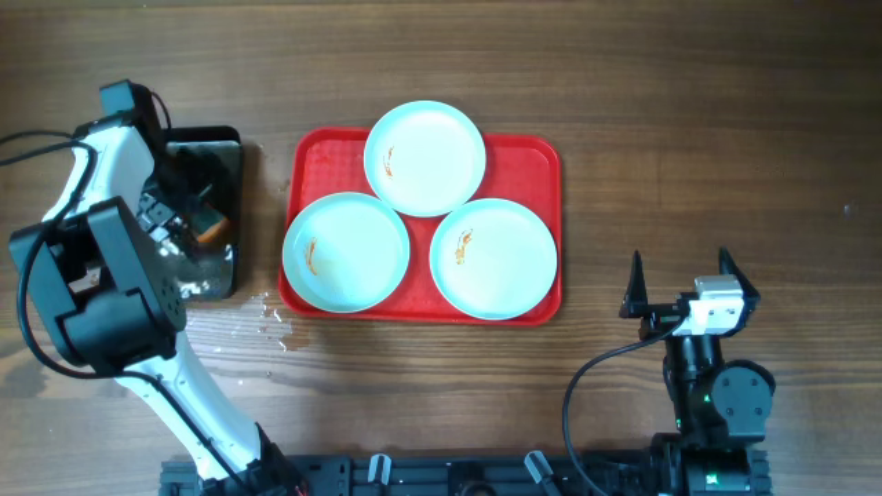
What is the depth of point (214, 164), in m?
0.881
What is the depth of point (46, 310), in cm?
50.1
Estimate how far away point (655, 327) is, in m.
0.688
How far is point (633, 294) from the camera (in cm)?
70.1
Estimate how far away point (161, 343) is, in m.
0.533
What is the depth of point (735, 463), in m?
0.636
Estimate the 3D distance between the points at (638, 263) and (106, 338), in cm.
55.0
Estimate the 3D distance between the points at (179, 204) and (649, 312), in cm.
61.2
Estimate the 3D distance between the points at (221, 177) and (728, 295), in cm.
67.6
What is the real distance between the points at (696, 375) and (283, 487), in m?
0.482
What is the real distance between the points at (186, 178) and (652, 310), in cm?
60.2
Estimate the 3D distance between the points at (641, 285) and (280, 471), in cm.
45.5
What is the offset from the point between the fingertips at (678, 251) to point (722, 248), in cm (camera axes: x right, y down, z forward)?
4.6, -0.3, -1.4
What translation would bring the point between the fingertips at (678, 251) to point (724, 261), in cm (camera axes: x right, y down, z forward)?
4.6, 1.1, -1.7
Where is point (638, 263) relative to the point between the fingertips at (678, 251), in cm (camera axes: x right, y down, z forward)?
-5.2, 1.4, -1.6
